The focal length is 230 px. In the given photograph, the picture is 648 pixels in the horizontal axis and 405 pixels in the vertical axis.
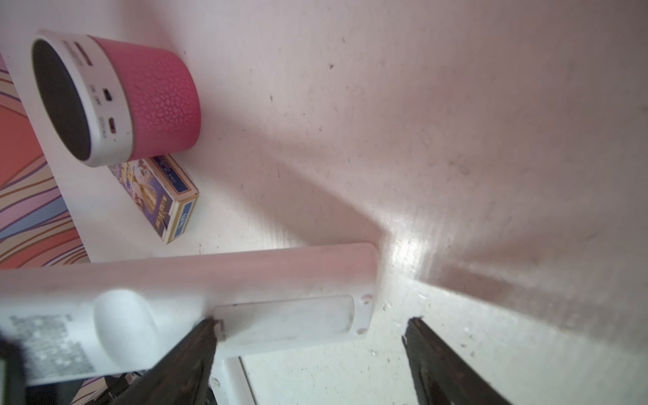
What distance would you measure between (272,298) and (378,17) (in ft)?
0.362

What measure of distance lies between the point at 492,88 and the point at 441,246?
59mm

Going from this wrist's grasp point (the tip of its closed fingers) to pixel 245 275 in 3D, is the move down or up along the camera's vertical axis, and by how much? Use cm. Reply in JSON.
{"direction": "up", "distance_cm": 2.2}

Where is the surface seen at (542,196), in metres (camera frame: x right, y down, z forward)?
(0.079, -0.002, 0.077)

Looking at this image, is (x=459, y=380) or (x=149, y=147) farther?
(x=149, y=147)

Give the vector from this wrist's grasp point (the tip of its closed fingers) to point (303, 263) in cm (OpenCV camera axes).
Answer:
(-0.3, -2.5, 0.5)

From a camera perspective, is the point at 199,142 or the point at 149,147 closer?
the point at 149,147

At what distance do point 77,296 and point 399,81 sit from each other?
14.3 centimetres

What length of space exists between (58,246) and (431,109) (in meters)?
0.666

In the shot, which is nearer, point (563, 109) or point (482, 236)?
point (563, 109)

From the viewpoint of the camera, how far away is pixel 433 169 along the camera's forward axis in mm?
91

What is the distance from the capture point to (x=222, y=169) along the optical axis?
0.512 ft

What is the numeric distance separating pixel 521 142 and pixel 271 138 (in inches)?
4.19

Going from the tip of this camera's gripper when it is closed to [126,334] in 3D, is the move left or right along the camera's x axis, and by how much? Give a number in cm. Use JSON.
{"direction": "left", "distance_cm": 7.3}

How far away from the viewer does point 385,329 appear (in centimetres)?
13.0

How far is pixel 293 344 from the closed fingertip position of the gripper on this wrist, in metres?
0.016

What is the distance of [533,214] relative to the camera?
8.0cm

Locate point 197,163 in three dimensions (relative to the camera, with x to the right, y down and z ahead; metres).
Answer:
(-0.084, -0.027, 0.168)

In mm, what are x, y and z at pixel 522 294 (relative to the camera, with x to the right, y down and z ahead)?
(83, 34, 89)

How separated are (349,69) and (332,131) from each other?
0.082ft

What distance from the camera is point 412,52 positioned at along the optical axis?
0.082m

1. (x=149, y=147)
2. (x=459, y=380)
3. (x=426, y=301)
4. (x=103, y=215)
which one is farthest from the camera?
(x=103, y=215)

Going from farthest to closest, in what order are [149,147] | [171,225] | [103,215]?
[103,215], [171,225], [149,147]

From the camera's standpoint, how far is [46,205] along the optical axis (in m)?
0.423

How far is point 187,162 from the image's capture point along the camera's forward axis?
6.84 inches

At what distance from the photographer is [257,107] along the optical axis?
125 mm

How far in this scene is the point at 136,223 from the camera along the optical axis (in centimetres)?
26.2
